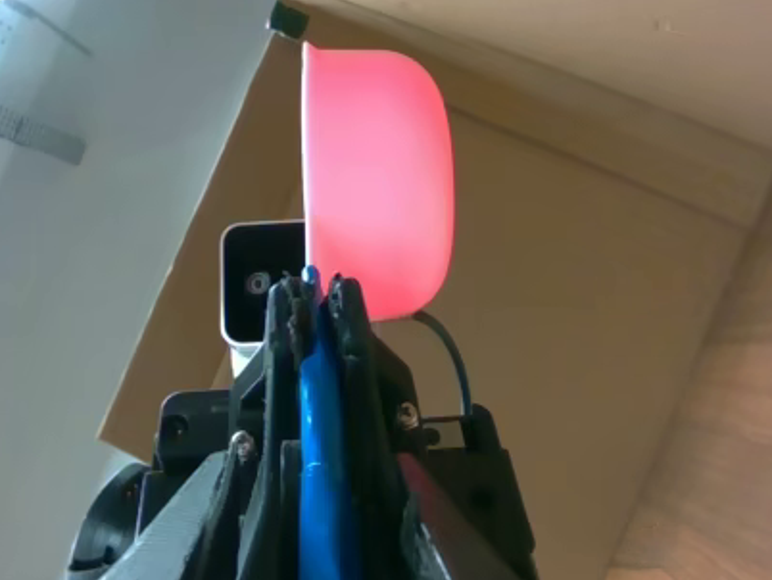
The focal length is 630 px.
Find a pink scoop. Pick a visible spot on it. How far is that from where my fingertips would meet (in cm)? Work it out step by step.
Where the fingertips would meet: pixel (312, 481), depth ≈ 9.5 cm
Pink scoop: pixel (379, 145), depth ≈ 13.4 cm
Forward = object depth − fingertip depth = 13.4 − 9.5 = 3.9 cm
Right of the fingertips ≈ 1.4 cm
Down from the fingertips ≈ -5.8 cm
Total distance = √(forward² + right² + down²) = √(3.9² + 1.4² + (-5.8)²) = 7.1 cm
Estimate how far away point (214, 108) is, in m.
2.199
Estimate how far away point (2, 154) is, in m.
2.168
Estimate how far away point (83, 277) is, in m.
2.191
